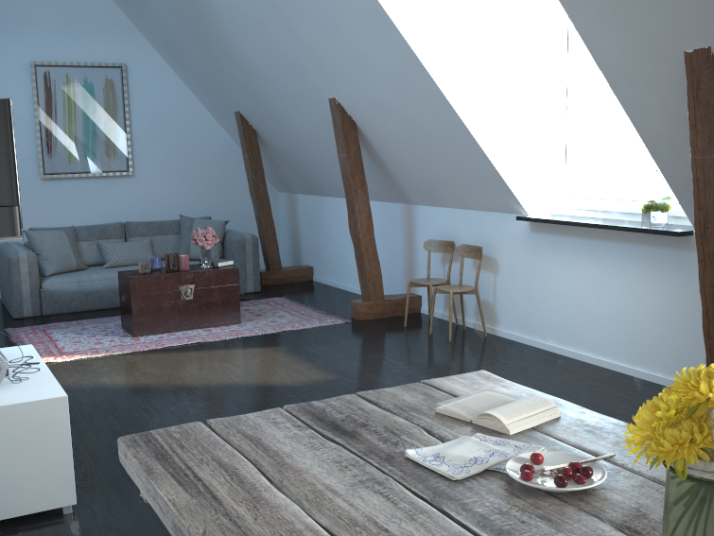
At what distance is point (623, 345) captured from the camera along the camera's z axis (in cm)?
536

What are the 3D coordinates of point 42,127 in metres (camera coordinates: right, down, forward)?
(-3.26, -1.46, 8.66)

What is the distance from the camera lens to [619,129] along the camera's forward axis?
63.0 ft

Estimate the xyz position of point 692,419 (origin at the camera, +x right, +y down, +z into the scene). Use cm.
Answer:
(49, 22, 123)

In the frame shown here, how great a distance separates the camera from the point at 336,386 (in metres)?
5.22

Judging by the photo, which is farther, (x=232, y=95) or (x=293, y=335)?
(x=232, y=95)

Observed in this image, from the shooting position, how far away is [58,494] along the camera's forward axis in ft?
11.2

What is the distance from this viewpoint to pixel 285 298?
8276 millimetres

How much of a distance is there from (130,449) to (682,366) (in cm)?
386

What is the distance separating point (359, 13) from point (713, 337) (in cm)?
302

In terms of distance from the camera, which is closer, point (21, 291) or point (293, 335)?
point (293, 335)

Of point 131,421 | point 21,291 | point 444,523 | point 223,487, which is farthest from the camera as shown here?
point 21,291

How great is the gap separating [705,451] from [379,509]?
0.65 m

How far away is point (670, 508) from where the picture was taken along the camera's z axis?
1270mm

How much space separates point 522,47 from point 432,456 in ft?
14.9

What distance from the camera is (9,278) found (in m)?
7.53

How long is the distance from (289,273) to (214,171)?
1.53 m

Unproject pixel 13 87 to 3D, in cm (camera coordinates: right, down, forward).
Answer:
(-350, -184, 852)

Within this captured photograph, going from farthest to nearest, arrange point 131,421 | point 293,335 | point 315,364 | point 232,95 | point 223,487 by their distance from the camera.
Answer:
1. point 232,95
2. point 293,335
3. point 315,364
4. point 131,421
5. point 223,487

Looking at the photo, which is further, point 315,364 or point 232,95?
point 232,95

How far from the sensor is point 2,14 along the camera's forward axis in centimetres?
839

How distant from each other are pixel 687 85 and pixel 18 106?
6.89 m

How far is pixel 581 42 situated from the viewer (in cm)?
998
